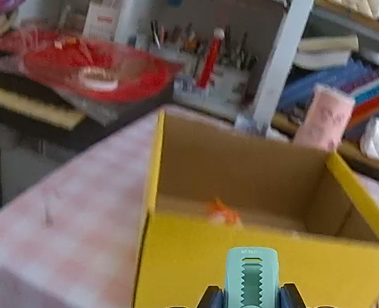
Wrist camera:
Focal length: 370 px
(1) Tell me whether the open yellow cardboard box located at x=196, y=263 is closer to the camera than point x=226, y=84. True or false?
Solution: true
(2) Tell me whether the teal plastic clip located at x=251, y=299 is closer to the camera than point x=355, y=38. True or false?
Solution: true
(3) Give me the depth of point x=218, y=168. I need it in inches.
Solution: 18.9 in
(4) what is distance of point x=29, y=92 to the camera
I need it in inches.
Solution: 26.1 in
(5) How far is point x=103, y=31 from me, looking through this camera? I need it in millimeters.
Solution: 954 mm
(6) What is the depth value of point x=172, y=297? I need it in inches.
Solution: 11.7 in
